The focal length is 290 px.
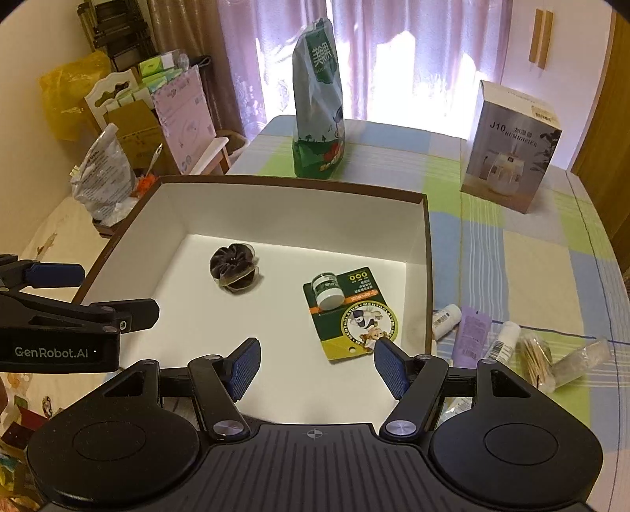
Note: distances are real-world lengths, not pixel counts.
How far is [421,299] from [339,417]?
0.471 ft

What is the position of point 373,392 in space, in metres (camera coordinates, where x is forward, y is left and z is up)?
(0.285, -0.062, -0.124)

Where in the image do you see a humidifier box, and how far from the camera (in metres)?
(510, 150), 0.352 metres

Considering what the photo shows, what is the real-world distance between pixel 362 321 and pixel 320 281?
0.221 ft

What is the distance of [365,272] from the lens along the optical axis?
37.4 cm

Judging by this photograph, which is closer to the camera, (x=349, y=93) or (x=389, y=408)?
(x=389, y=408)

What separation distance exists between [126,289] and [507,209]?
1.984ft

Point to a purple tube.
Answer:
(473, 333)

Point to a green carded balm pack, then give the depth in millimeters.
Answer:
(349,311), 342 millimeters

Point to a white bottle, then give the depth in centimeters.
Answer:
[447, 317], 30.6 centimeters

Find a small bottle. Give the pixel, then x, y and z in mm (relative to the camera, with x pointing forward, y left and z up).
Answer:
(502,341), at (280, -214, -78)

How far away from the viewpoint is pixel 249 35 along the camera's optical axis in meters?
1.117

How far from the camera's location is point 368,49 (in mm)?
1104

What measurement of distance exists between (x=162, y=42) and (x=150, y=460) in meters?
2.078

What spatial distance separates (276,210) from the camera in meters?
0.355

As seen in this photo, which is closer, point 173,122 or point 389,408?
point 389,408

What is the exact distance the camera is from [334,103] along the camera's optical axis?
1.347 feet

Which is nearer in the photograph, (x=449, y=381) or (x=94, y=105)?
(x=449, y=381)

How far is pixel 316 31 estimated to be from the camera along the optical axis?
0.319 meters

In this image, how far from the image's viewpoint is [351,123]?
0.616m

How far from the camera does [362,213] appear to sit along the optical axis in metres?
0.329

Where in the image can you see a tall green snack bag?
[319,106]

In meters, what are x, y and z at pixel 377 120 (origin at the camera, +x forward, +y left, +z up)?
(1.430, -0.346, 0.831)
